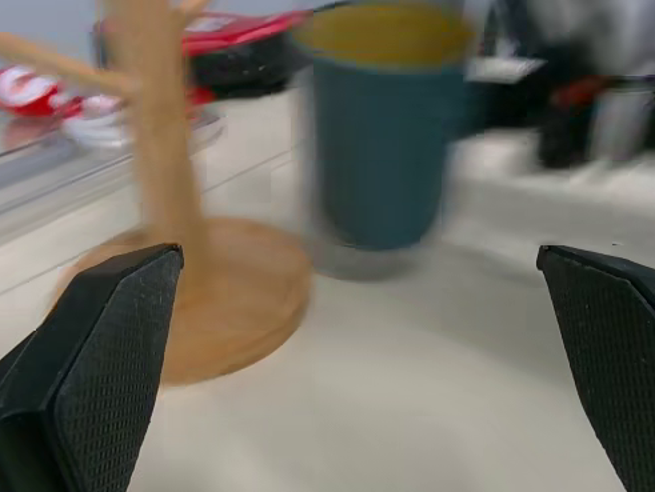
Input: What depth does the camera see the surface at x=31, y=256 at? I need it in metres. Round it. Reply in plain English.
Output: From the lens, the surface at x=31, y=256 is about 0.30m away.
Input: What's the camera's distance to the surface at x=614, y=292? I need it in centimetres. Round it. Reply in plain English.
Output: From the viewpoint of this photo, the surface at x=614, y=292 is 8cm away.
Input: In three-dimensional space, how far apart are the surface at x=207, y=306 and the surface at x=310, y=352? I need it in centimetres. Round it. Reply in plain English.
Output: The distance of the surface at x=207, y=306 from the surface at x=310, y=352 is about 5cm.
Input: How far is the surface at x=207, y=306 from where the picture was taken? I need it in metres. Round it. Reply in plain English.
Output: The surface at x=207, y=306 is at a depth of 0.25m.
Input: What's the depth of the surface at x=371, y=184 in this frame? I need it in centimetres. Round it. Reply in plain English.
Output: The distance between the lens and the surface at x=371, y=184 is 25cm.
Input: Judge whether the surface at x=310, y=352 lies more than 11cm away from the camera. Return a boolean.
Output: True
